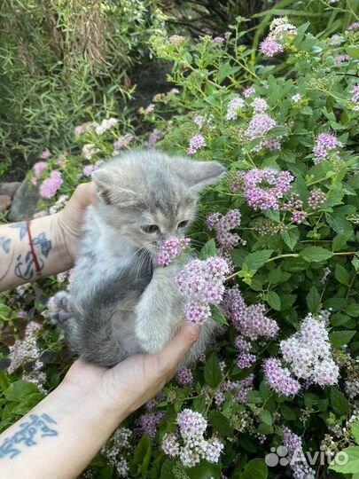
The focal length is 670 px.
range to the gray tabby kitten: 24.3 in
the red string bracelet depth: 29.2 in
